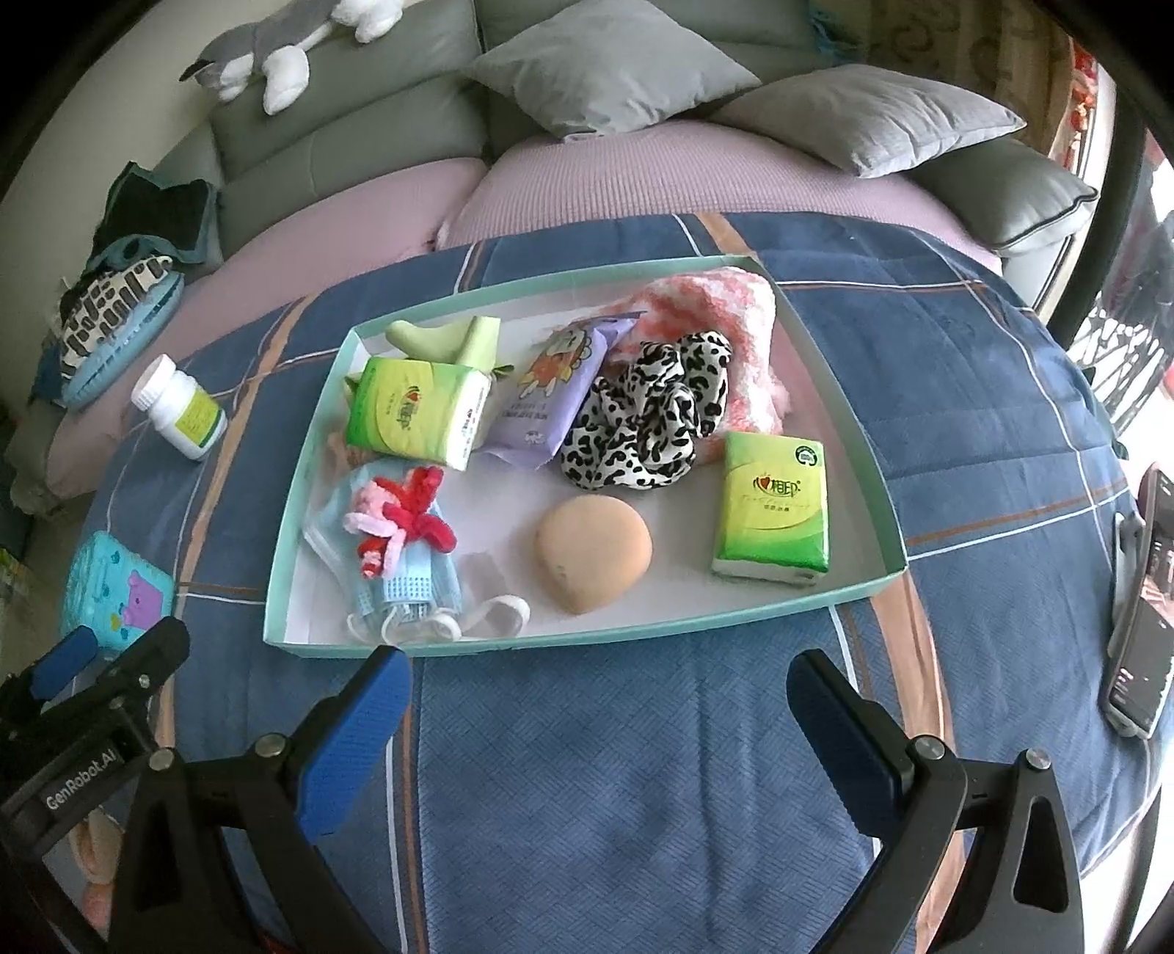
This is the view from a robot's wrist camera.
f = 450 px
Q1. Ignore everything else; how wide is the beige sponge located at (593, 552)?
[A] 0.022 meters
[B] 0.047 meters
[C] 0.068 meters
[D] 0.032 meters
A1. B

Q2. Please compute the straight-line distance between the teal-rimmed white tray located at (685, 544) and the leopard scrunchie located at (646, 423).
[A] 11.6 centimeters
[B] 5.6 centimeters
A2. B

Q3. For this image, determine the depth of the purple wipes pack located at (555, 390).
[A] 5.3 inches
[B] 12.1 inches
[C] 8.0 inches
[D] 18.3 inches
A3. C

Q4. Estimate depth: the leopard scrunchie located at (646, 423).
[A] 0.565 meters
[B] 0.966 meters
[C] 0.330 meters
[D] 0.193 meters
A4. D

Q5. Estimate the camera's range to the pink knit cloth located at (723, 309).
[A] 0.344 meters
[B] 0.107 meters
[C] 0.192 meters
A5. C

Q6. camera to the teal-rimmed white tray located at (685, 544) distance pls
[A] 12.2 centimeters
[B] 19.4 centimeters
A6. B

